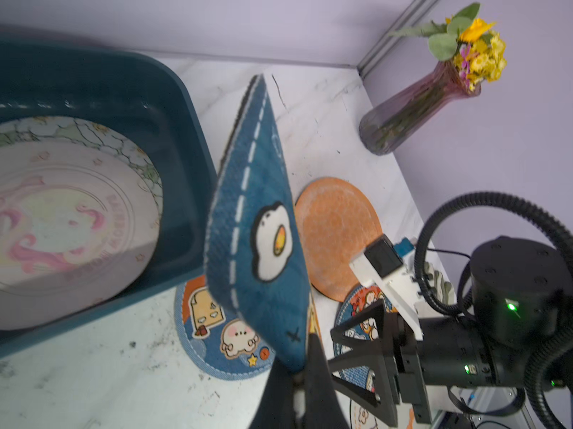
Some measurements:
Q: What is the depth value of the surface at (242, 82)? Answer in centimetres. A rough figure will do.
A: 43 cm
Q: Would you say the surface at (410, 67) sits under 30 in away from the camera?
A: yep
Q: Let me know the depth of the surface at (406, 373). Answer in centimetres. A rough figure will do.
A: 20 cm
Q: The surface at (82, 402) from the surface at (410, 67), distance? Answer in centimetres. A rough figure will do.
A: 75 cm
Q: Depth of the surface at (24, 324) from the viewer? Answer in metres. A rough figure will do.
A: 0.22 m
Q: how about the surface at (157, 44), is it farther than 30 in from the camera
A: nope
